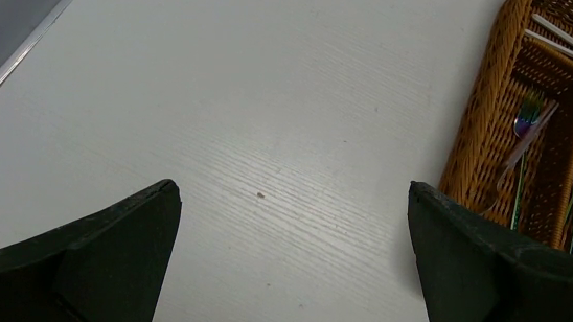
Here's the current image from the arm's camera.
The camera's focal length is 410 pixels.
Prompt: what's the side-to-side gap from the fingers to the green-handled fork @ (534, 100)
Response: Right 267mm

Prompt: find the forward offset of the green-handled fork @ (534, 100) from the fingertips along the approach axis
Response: About 258mm

